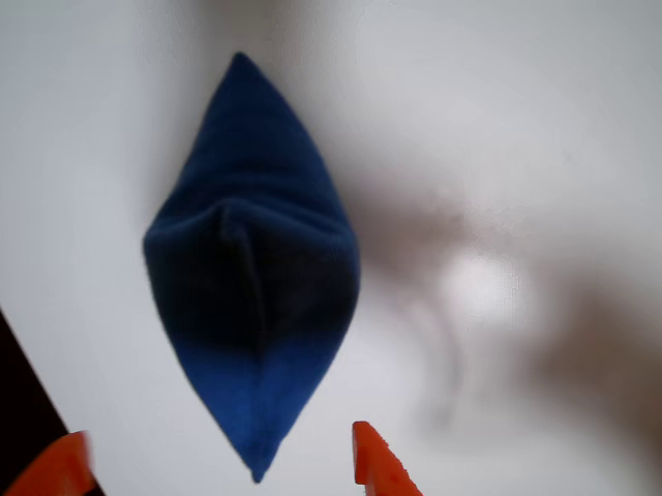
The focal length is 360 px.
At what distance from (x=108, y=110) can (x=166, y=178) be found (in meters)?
0.039

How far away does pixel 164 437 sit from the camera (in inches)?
9.56

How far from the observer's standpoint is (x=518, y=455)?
22.8 cm

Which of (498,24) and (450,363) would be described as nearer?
(498,24)

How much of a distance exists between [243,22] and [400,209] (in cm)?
10.7

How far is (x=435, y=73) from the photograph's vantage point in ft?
0.507

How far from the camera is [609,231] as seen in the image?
0.571 feet

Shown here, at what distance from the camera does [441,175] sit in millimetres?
169

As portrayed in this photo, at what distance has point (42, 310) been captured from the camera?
0.692 feet

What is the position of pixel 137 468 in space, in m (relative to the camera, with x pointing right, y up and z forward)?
(-0.137, -0.155, 0.256)

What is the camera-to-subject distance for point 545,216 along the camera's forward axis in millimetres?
173

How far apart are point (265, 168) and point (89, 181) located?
9.6 cm

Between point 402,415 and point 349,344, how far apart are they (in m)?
0.062

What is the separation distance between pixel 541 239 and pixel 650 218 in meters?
0.051

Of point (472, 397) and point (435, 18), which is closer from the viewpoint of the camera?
point (435, 18)

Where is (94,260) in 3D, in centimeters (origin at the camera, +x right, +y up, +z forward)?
(-12.8, -0.4, 19.7)

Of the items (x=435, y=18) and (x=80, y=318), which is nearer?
(x=435, y=18)

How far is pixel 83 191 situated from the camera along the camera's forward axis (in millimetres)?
183

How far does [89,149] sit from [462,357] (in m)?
0.224

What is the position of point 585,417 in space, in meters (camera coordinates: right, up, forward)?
(0.153, -0.099, 0.213)

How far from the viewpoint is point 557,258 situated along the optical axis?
0.592ft
